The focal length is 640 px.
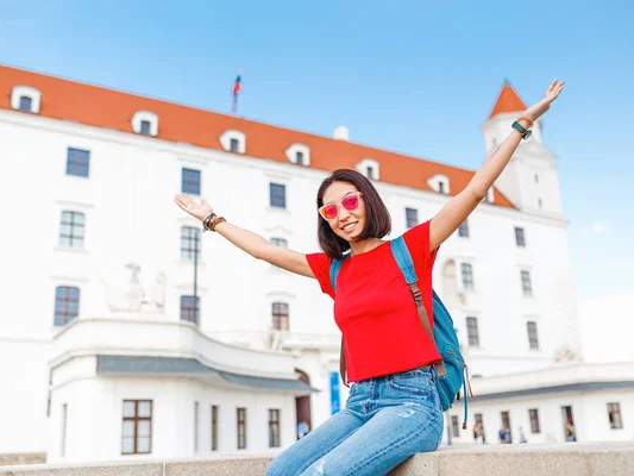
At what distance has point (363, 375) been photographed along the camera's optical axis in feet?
10.5

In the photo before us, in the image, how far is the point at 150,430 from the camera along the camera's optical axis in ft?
61.8

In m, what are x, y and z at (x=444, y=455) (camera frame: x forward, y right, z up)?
(2.97, 0.59, -1.01)

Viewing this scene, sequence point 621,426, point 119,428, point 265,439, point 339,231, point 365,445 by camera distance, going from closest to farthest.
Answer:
point 365,445
point 339,231
point 119,428
point 265,439
point 621,426

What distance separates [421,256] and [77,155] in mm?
29658

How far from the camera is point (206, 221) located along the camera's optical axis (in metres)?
4.32

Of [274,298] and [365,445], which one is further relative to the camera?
[274,298]

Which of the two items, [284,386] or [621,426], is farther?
[621,426]

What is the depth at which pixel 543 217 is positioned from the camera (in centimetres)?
4567

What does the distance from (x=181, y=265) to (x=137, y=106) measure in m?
10.5

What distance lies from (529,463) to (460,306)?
38.5 meters

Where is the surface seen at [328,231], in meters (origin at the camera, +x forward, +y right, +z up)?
(3.71, 0.07, 0.04)

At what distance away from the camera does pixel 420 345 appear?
313 cm

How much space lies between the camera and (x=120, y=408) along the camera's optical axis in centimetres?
1859

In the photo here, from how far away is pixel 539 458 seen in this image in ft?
8.51

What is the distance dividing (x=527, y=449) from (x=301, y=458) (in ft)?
3.41

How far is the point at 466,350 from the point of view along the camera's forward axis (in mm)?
38932

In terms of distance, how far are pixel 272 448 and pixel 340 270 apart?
2444 centimetres

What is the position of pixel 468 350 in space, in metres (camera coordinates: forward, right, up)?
(38.96, 9.20, -6.85)

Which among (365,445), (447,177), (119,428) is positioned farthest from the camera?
(447,177)

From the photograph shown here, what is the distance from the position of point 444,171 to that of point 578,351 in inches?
613

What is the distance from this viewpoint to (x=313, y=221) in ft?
120
